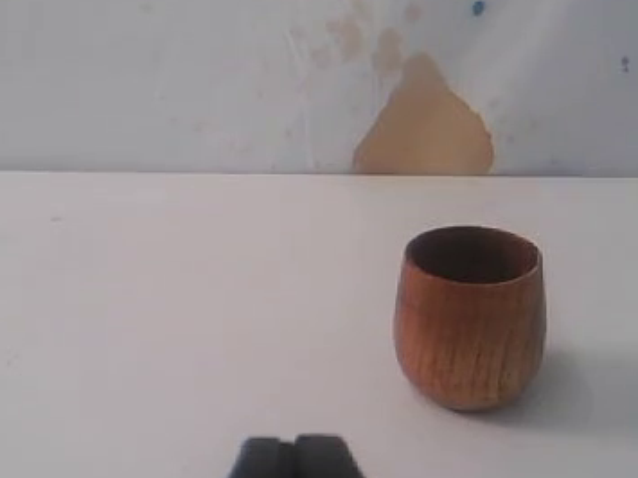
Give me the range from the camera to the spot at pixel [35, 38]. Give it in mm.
707 mm
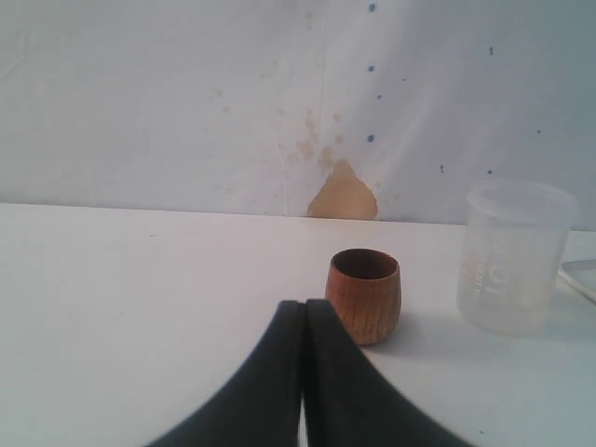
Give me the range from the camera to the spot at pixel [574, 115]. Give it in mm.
667 mm
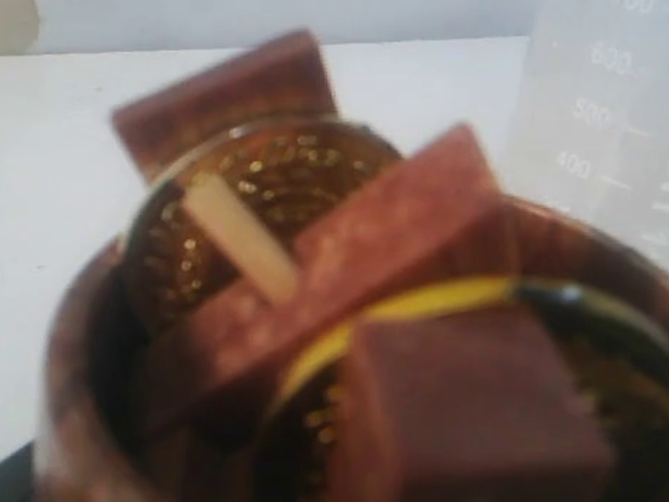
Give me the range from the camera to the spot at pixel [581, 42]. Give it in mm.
172 mm
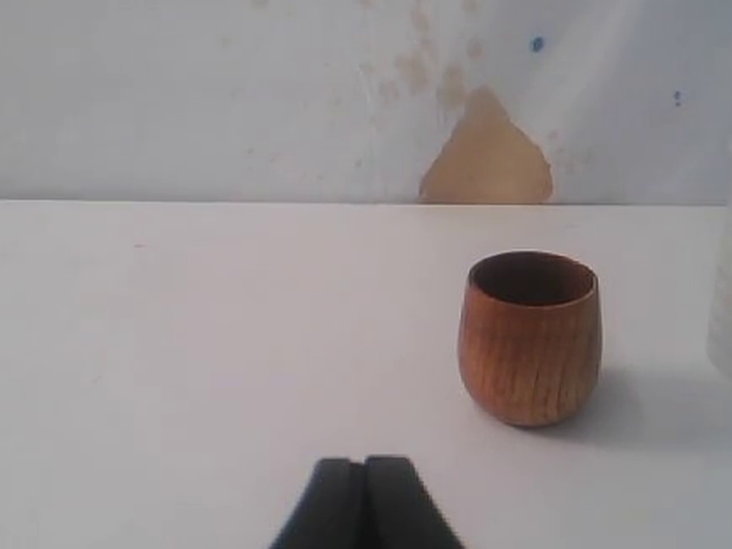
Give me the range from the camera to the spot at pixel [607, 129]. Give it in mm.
695 mm
